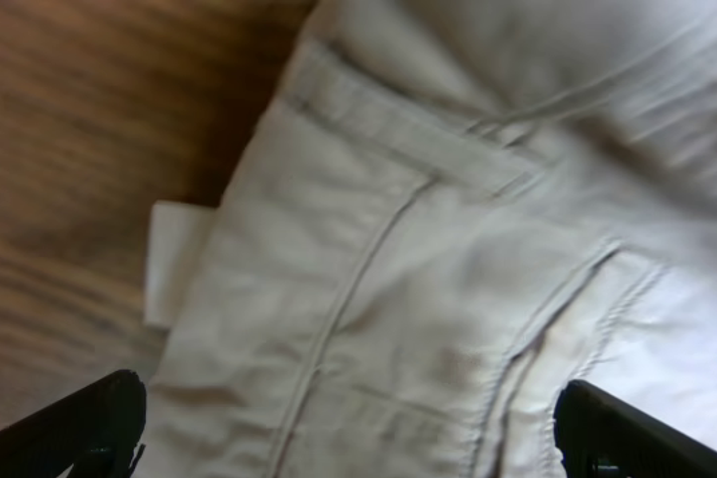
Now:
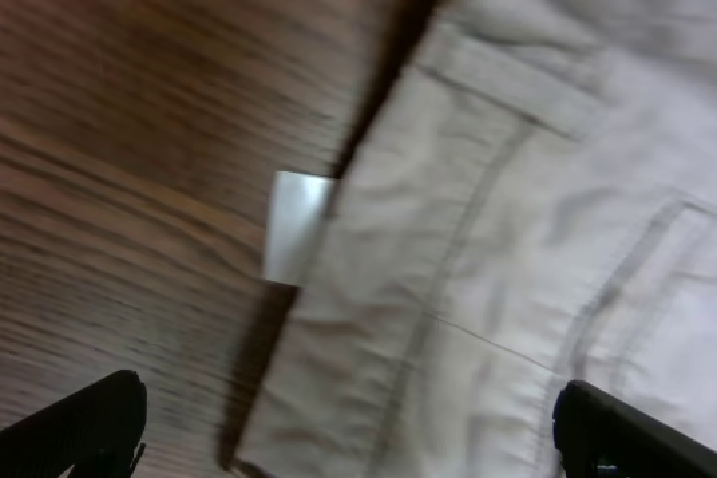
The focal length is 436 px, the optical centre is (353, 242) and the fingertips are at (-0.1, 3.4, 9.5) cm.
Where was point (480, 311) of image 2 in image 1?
[382, 367]
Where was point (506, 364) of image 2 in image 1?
[417, 425]
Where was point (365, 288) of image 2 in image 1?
[240, 348]
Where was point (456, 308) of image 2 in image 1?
[353, 365]
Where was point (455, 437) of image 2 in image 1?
out of view
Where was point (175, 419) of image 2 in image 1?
out of view
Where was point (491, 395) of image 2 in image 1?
[401, 461]
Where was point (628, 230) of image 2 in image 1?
[556, 274]
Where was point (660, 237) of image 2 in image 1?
[592, 281]
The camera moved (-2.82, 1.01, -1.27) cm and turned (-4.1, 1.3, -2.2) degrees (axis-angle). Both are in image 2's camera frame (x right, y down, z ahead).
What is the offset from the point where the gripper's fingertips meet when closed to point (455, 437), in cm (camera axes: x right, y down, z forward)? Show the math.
In image 1: out of view, so can't triangulate
Depth by eye ≈ 18.2 cm
Right of the camera = (x - centre x) · depth / focal length = (455 - 353) · 18.2 / 436 = 4.3 cm
Down from the camera = (y - centre y) · depth / focal length = (437 - 242) · 18.2 / 436 = 8.1 cm
From the fingertips = (right, down, depth) - fingertips = (4.3, 8.1, 18.2) - (-0.1, 3.4, 9.5) = (4.4, 4.7, 8.7) cm
Between the fingers? no
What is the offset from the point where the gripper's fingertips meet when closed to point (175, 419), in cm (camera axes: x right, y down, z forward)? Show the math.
In image 1: out of view, so can't triangulate
Depth by eye ≈ 15.4 cm
Right of the camera = (x - centre x) · depth / focal length = (175 - 353) · 15.4 / 436 = -6.3 cm
Down from the camera = (y - centre y) · depth / focal length = (419 - 242) · 15.4 / 436 = 6.3 cm
From the fingertips = (right, down, depth) - fingertips = (-6.3, 6.3, 15.4) - (-0.1, 3.4, 9.5) = (-6.2, 2.9, 5.9) cm
Between the fingers? no
